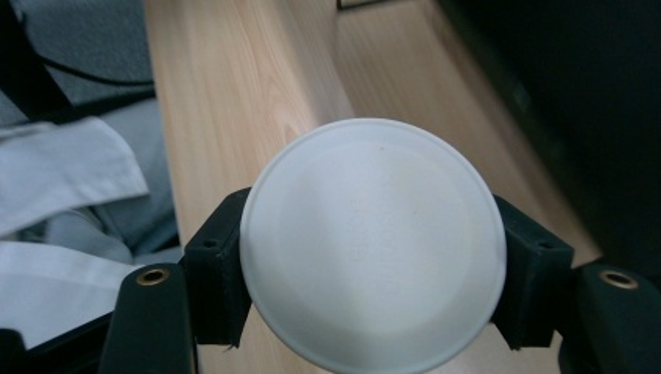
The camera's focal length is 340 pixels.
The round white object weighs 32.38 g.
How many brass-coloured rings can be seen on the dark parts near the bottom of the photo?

There are two brass-coloured rings.

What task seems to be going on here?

A gripper is holding a round white object, perhaps a lid or container, over a wooden surface.

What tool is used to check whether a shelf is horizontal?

A spirit level

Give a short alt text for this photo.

Round white object between dark gripper jaws

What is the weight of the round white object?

The round white object weighs 32.38 g.

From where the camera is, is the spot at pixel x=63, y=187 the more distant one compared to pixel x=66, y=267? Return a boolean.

True

